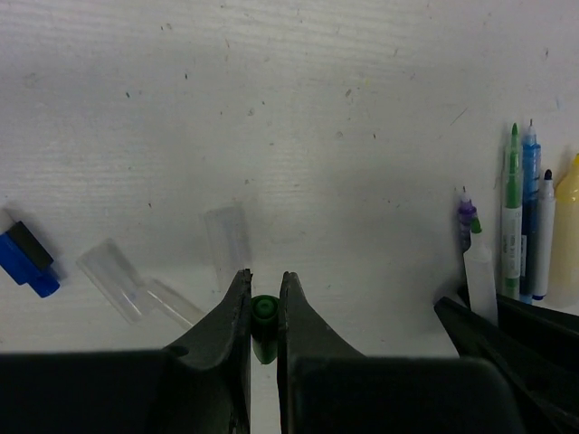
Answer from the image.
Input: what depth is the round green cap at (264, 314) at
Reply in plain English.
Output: 11.7 cm or so.
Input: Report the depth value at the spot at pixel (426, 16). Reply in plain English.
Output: About 15.1 cm.
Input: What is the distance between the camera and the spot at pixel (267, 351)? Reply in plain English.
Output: Around 12.3 cm.
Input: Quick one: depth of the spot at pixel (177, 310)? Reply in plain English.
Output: About 18.1 cm from the camera.
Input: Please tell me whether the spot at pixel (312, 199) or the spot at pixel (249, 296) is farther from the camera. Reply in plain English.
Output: It's the spot at pixel (312, 199).
